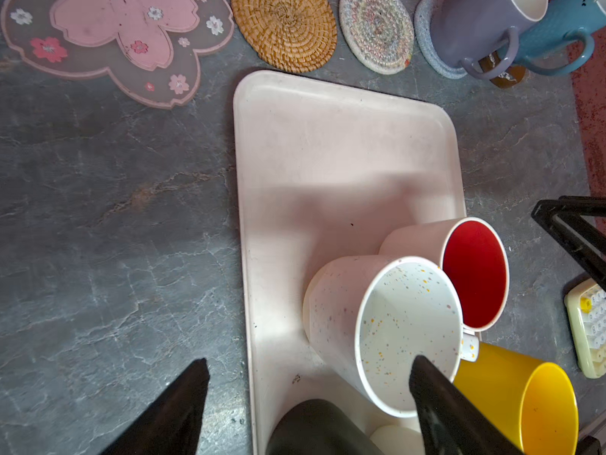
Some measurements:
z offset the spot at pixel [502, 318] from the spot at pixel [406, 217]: 2.0 inches
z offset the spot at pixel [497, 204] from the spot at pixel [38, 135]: 7.1 inches
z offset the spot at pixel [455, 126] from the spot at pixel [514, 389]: 5.5 inches
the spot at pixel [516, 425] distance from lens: 7.4 inches
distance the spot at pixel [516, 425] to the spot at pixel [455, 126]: 12.1 inches
